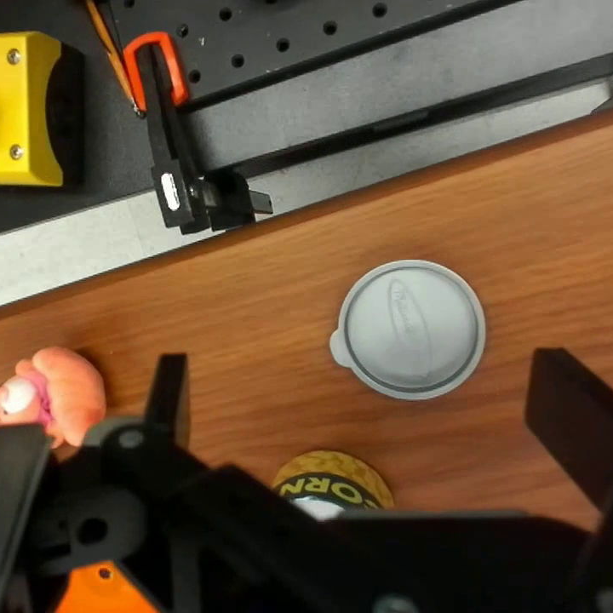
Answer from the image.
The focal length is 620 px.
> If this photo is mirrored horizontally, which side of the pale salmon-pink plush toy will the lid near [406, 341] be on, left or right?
left
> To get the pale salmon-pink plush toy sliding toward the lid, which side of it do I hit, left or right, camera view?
left
